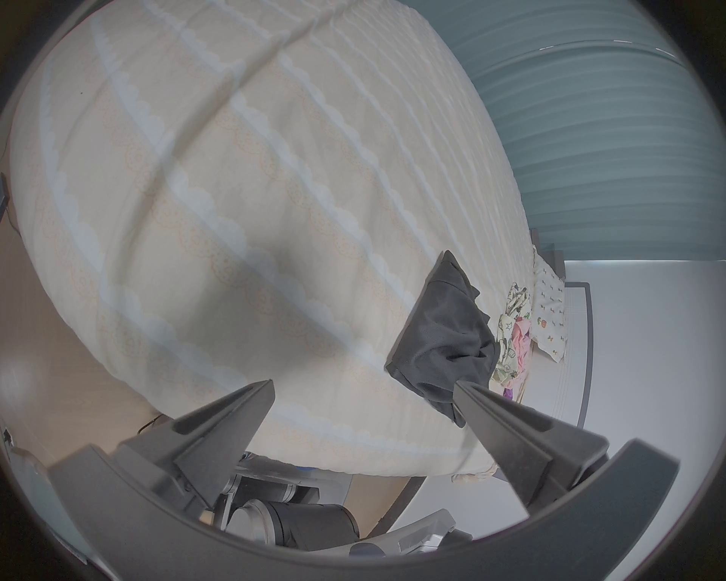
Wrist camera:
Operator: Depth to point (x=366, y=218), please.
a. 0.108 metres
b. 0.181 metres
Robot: b.
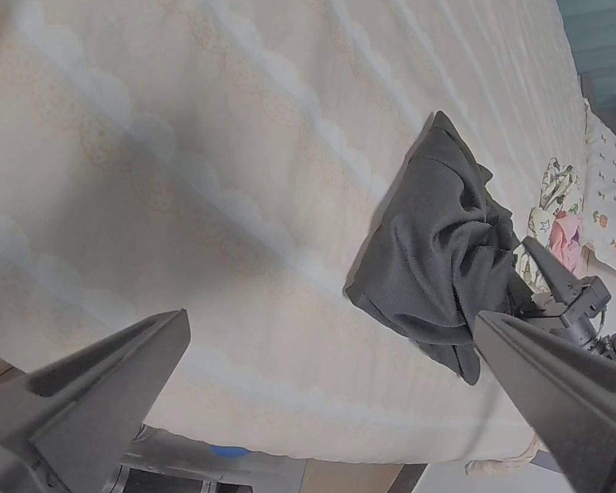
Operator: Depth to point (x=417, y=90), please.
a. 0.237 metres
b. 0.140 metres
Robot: a.
